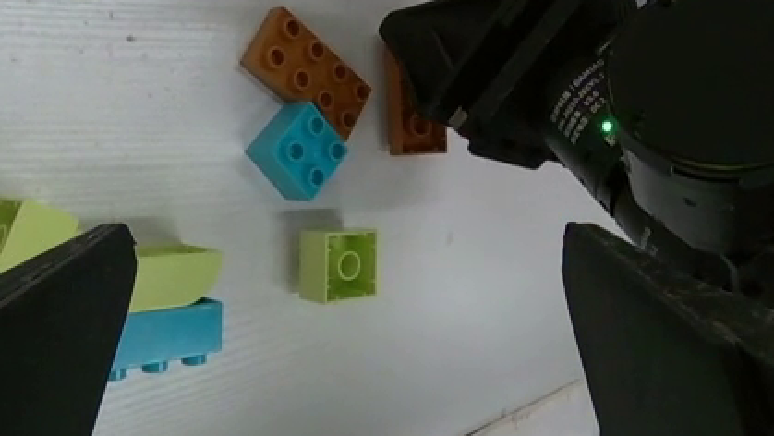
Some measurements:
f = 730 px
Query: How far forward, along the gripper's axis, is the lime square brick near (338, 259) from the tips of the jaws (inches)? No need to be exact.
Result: 3 in
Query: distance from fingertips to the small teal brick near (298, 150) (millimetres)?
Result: 166 mm
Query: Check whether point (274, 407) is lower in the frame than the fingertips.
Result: yes
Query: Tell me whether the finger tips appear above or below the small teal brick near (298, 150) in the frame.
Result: below
